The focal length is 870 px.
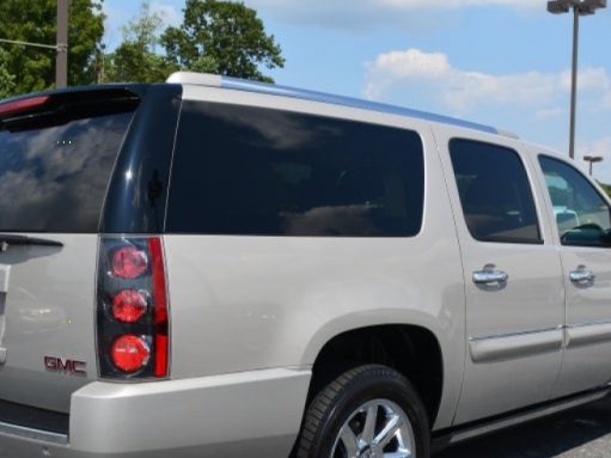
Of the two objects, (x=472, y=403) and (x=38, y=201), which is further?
(x=472, y=403)

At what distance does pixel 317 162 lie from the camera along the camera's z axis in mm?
3540

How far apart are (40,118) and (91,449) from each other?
1366 mm

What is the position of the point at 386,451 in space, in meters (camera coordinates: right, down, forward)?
(0.35, 0.94, 3.66)

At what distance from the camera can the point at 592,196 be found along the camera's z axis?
535cm

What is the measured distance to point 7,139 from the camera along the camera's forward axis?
3.52 meters

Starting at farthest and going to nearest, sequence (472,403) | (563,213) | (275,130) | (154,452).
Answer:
(563,213), (472,403), (275,130), (154,452)

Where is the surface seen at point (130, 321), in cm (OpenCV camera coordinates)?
(-57, 30, 282)

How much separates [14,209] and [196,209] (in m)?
0.75

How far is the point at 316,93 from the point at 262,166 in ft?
2.03

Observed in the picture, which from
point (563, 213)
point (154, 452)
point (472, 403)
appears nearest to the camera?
point (154, 452)

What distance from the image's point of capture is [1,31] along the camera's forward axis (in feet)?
135

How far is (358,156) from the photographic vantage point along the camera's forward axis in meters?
3.75

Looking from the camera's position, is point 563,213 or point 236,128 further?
point 563,213

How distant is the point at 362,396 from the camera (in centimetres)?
341

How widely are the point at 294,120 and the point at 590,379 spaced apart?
8.59 ft

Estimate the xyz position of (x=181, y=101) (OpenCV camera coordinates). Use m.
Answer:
(-0.44, -0.45, 3.10)

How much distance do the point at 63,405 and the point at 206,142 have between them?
105cm

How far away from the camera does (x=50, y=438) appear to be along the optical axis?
2.84 meters

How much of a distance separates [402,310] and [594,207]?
87.6 inches

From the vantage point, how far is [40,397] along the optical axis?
3.03 m

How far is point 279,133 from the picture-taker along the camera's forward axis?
341 cm

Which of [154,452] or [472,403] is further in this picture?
[472,403]
